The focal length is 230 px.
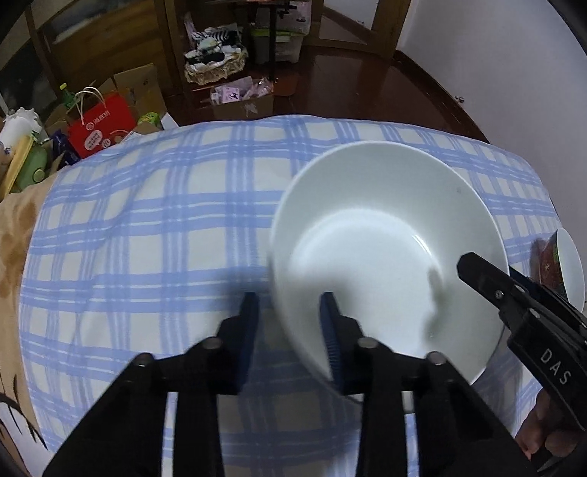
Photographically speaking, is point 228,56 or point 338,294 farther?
point 228,56

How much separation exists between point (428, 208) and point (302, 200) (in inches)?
3.85

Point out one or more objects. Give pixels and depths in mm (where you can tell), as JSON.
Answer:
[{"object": "brown flowered cover", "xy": [5, 250]}, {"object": "large white bowl", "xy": [387, 253], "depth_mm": 160}, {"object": "blue checked cloth", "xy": [159, 228], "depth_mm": 152}]

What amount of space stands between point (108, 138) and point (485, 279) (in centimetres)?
93.7

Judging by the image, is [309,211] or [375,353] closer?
[375,353]

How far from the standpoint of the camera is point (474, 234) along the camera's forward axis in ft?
0.414

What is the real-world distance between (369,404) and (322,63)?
1.600 metres

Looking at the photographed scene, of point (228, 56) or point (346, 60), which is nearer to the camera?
point (228, 56)

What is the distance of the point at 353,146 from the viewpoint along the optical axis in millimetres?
122

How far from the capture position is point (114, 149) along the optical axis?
0.677 ft

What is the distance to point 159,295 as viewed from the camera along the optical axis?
0.137 meters

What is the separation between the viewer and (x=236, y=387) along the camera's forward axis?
0.065m

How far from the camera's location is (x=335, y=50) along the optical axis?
4.258ft

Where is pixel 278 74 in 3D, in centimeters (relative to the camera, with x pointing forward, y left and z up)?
(98.4, 7.4, 84.3)

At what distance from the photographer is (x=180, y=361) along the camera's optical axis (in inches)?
2.73

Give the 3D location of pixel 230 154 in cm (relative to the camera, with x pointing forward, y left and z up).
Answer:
(17.7, 5.1, 6.9)

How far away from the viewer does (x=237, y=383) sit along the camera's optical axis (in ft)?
0.213

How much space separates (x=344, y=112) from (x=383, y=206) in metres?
0.955
